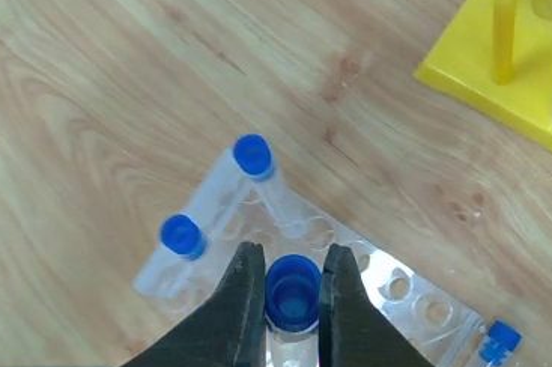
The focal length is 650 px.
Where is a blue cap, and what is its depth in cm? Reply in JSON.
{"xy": [181, 233], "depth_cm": 23.1}
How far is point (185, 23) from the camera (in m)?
0.354
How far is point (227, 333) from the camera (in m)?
0.092
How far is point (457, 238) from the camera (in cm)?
29.4
